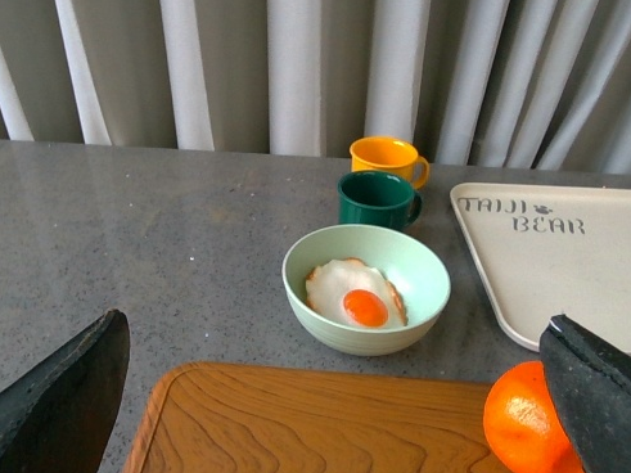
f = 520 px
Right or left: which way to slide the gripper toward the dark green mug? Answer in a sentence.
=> Horizontally, the dark green mug is offset from the gripper to the right.
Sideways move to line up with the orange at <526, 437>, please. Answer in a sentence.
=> The side offset from the fingertips to the orange at <526, 437> works out to 125 millimeters to the right.
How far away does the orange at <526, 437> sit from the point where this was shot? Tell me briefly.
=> The depth of the orange at <526, 437> is 282 millimeters.
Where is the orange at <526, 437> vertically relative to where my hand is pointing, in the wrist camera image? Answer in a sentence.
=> To bring the jaws onto the orange at <526, 437> vertically in the wrist view, the gripper should travel 175 millimeters down.
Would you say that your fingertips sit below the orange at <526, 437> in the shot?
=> No.
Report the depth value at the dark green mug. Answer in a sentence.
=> The distance from the camera to the dark green mug is 526 millimeters.
